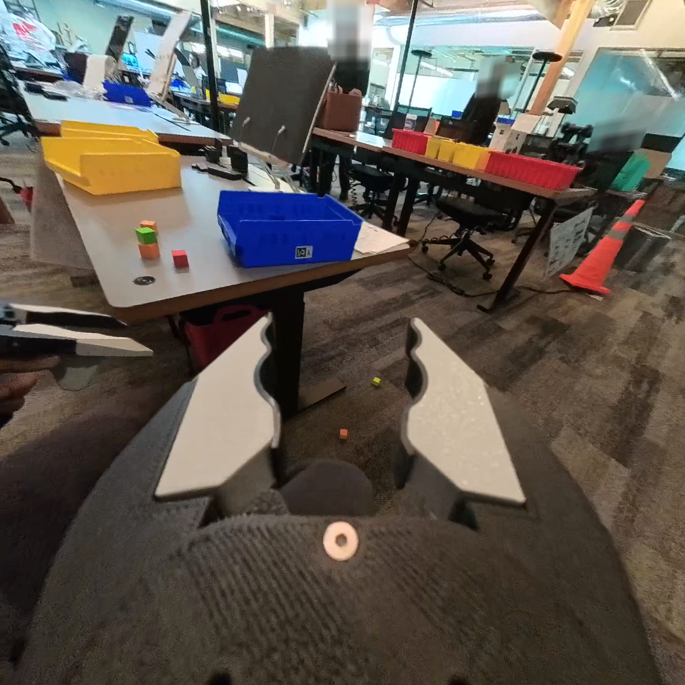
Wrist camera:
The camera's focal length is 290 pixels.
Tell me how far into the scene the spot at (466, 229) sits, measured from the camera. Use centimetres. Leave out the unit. 236.4
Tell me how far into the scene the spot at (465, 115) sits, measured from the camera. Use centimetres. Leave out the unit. 386.7
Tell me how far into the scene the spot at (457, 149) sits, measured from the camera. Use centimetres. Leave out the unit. 174.2
